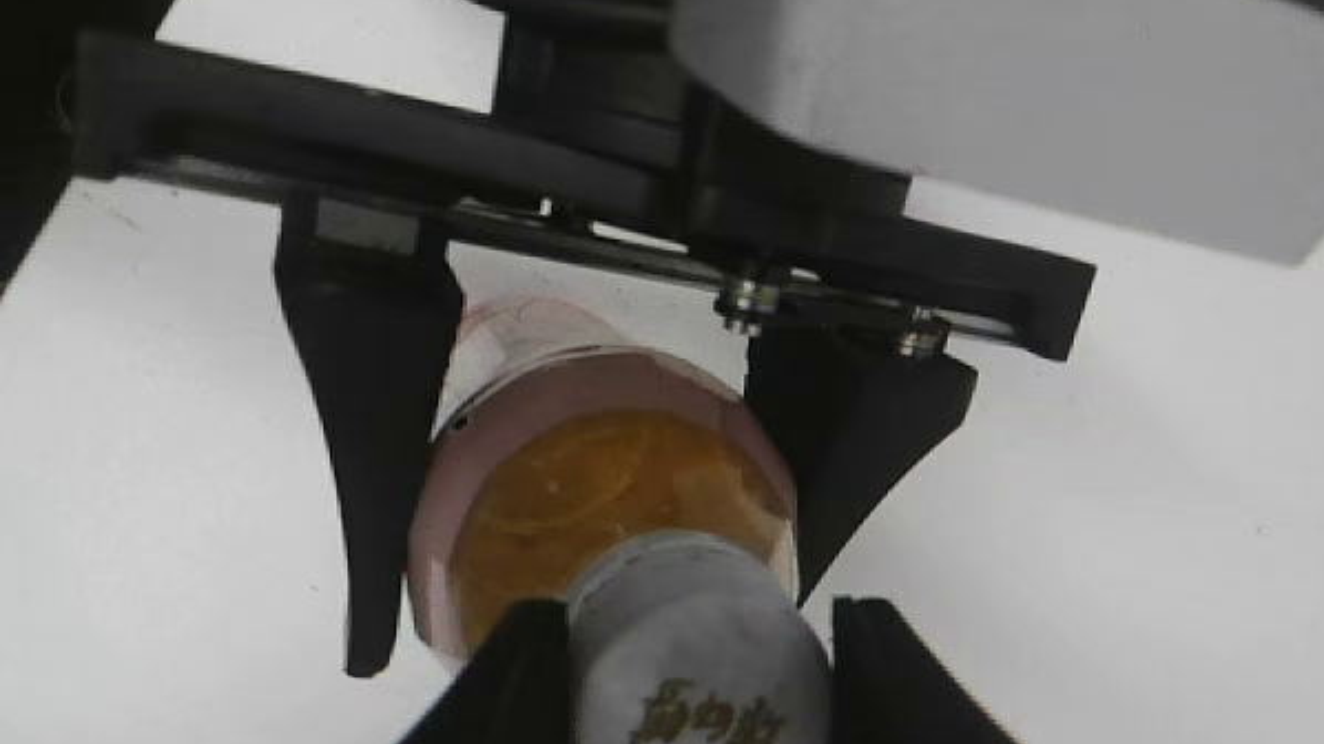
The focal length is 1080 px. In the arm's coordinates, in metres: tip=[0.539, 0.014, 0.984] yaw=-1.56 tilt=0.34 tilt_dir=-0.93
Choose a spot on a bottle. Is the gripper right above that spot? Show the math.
Bottle: at (581, 499)
Where the gripper would land: (703, 687)
Offset right in the picture ~ -0.007 m
Offset up in the picture ~ 0.014 m
Picture right, in the arm's axes = (cos(yaw), sin(yaw)) = (cos(-1.56), sin(-1.56)) = (0.011, -1.000)
Picture up, in the arm's axes = (-sin(yaw), cos(yaw)) = (1.000, 0.011)
Move = offset right * picture right + offset up * picture up = -0.007 * (0.011, -1.000) + 0.014 * (1.000, 0.011) = (0.014, 0.007) m
Goal = tip + move = (0.539, 0.014) + (0.014, 0.007) = (0.553, 0.021) m
Length of the move = sqrt(0.014**2 + 0.007**2) = 0.016 m
Lined up (within 0.02 m)? 0.016 < 0.02, so yes
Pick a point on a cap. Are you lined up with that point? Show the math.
Cap: at (702, 720)
Where the gripper would land: (703, 687)
Offset right in the picture ~ -0.003 m
Offset up in the picture ~ 0.001 m
Picture right, in the arm's axes = (cos(yaw), sin(yaw)) = (cos(-1.56), sin(-1.56)) = (0.011, -1.000)
Picture up, in the arm's axes = (-sin(yaw), cos(yaw)) = (1.000, 0.011)
Move = offset right * picture right + offset up * picture up = -0.003 * (0.011, -1.000) + 0.001 * (1.000, 0.011) = (0.001, 0.003) m
Goal = tip + move = (0.539, 0.014) + (0.001, 0.003) = (0.540, 0.017) m
Length of the move = sqrt(0.001**2 + 0.003**2) = 0.003 m
Lined up (within 0.02 m)? 0.003 < 0.02, so yes
